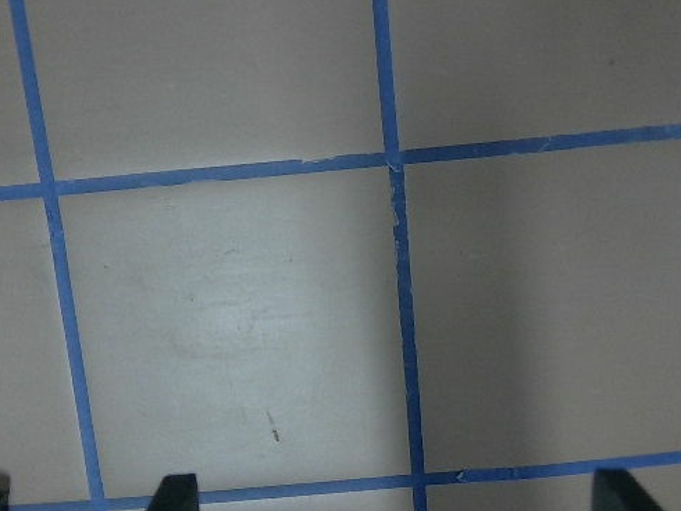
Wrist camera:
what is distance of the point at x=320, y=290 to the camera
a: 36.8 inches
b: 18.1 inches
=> b
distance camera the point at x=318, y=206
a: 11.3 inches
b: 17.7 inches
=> b
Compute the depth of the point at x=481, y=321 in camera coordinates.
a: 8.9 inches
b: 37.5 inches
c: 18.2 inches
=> c
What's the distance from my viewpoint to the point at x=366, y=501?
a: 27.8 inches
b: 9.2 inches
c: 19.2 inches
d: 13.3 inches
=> c
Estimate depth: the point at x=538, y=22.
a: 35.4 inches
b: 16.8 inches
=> b
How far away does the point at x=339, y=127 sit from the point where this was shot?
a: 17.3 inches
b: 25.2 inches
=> a
